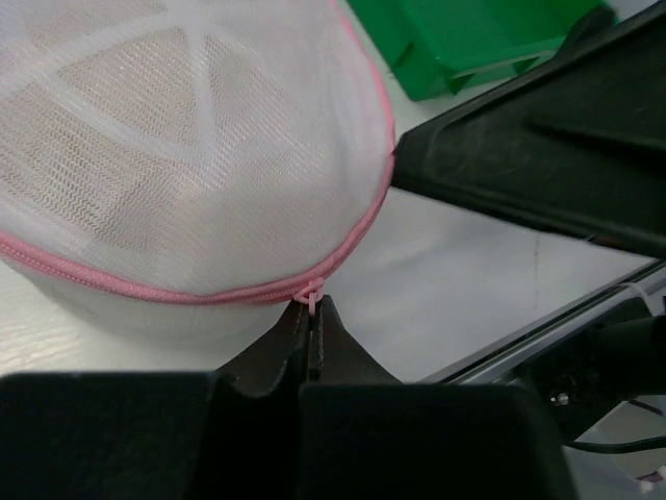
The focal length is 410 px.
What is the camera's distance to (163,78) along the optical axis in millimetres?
110

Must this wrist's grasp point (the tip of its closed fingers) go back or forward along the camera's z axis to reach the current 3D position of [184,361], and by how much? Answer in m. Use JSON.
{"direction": "forward", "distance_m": 0.098}

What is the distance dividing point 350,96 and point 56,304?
206 millimetres

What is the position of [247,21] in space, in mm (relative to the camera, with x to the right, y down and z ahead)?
(-26, -71, 124)

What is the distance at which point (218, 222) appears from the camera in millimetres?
108

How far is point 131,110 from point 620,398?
0.43 m

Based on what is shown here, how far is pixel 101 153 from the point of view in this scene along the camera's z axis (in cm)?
10.5

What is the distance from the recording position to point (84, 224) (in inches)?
3.99

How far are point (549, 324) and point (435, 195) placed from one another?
1.074 feet

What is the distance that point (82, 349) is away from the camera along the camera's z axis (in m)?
0.23

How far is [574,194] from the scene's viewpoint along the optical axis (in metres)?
0.10

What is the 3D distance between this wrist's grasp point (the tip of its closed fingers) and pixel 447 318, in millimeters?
215

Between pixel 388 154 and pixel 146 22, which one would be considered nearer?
pixel 146 22

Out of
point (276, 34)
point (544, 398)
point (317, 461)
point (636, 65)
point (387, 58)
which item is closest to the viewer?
point (317, 461)

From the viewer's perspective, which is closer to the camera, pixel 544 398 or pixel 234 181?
pixel 234 181

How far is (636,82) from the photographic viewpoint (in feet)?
0.33

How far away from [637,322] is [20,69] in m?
0.43

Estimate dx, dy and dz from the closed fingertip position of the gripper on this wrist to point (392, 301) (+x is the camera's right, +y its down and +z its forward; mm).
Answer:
(54, 21, 171)

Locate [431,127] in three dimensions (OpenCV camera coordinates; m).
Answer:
(0.027, -0.034, 0.109)

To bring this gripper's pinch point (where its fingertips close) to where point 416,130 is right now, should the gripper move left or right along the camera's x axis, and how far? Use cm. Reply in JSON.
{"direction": "right", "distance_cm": 2.9}

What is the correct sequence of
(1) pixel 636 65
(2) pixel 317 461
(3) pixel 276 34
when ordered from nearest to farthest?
(2) pixel 317 461 < (1) pixel 636 65 < (3) pixel 276 34

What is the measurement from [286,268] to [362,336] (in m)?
0.19

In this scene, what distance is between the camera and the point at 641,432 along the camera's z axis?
0.37 metres

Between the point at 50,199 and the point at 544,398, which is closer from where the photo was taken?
the point at 50,199

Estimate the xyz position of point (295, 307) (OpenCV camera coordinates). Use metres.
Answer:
(-0.011, 0.017, 0.126)

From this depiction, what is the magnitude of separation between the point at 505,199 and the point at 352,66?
7.1 centimetres

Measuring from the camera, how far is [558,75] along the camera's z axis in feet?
0.34
